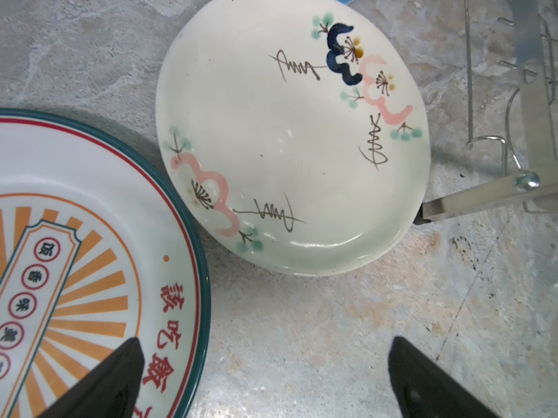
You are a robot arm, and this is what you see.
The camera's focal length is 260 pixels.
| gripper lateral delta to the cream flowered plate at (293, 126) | right by 22 mm |
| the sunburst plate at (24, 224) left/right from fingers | left by 137 mm |
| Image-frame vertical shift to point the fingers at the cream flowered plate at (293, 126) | up |
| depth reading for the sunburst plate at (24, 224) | 147 mm |
